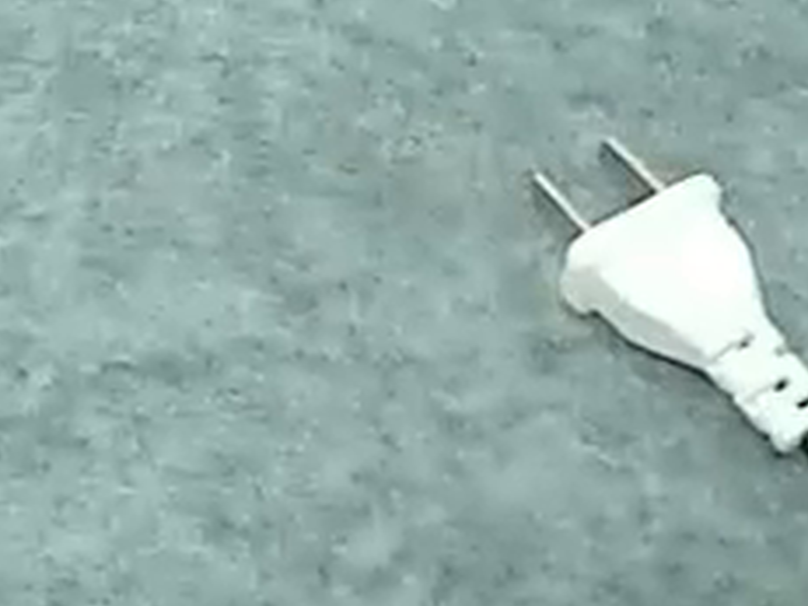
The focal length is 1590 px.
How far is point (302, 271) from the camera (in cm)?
19.1
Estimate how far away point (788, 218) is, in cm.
19.7
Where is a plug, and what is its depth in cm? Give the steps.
Location: (659, 267)
Edges: (620, 334), (754, 264)
Size in the image = √((754 − 620)² + (334 − 264)²) = 151 px
True size ≈ 1.7 cm
Depth = focal length × true size / size in the image = 1590 × 1.7 / 151 = 17.9 cm
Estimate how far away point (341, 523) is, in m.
0.179
